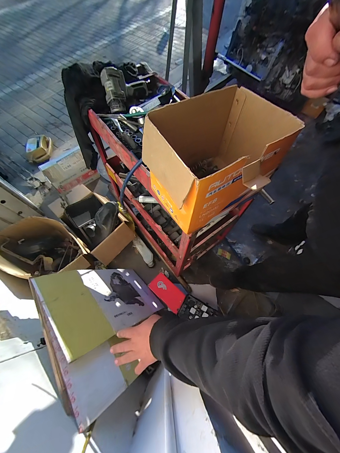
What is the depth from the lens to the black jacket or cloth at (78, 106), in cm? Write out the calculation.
Opposite edges: (69, 65), (95, 169)
Physical size across the view ≈ 46.5 cm
Size in pixels = √((95 - 69)² + (169 - 65)²) = 107 px
Focal length ≈ 170 px
Distance = focal length × physical size / size in pixels = 170 × 46.5 / 107 = 73.9 cm
